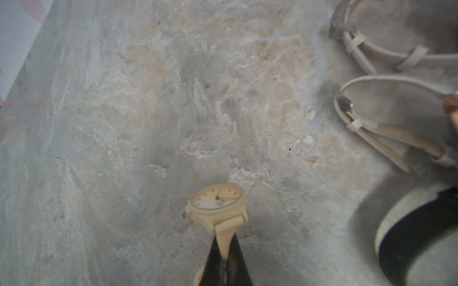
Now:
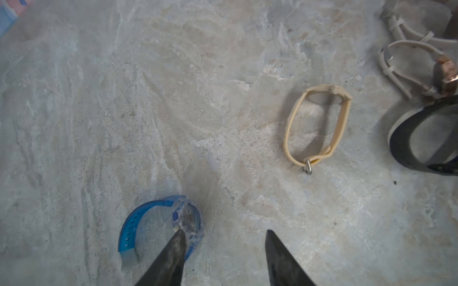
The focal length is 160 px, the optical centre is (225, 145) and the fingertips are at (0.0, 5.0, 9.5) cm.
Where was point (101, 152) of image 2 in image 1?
[38, 262]
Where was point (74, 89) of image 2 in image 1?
[22, 191]
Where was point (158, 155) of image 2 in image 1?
[83, 268]
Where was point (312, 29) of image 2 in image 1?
[233, 78]
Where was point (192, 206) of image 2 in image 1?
out of view
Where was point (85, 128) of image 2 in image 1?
[29, 234]
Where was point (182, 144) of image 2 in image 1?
[103, 254]
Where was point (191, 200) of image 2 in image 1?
out of view
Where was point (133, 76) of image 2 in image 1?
[63, 171]
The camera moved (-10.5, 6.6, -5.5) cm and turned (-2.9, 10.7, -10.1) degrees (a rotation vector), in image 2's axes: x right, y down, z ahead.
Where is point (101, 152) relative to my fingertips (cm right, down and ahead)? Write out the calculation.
In image 1: (38, 262)
Lens distortion: small
Corrected for the turn = (38, 262) rotated by (2.9, -10.7, 10.1) degrees = (-69, 238)
Disparity in x = -69 - 101 = -170 px
Pixels from centre = -69 - 225 = -294 px
Depth = (focal length * move right - pixels from centre * move ahead) / disparity = (160 * (-10.5) - (-294) * (-5.5)) / (-170) = (-1680 - 1617) / (-170) = -3297 / (-170) = 19.4 cm
Right of the camera = (x - centre x) * depth / focal length = (101 - 225) * 19.4 / 160 = -15.0 cm
Down from the camera = (y - centre y) * depth / focal length = (152 - 145) * 19.4 / 160 = 0.8 cm
From the fingertips = (right, down, depth) - fingertips = (-15.0, 0.8, 19.4) - (0.0, 5.0, 9.5) = (-15.0, -4.2, 9.9) cm
Between the fingers? no
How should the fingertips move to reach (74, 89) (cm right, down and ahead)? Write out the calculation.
In image 1: (22, 191)
Lens distortion: small
Corrected for the turn = (22, 191) rotated by (2.9, -10.7, 10.1) degrees = (-86, 145)
Disparity in x = -86 - 74 = -160 px
Pixels from centre = -86 - 225 = -311 px
Depth = (focal length * move right - pixels from centre * move ahead) / disparity = (160 * (-10.5) - (-311) * (-5.5)) / (-160) = (-1680 - 1710.5) / (-160) = -3390.5 / (-160) = 21.2 cm
Right of the camera: about -20.0 cm
Down from the camera: about -7.0 cm
From the fingertips = (right, down, depth) - fingertips = (-20.0, -7.0, 21.2) - (0.0, 5.0, 9.5) = (-20.0, -12.0, 11.7) cm
Between the fingers? no
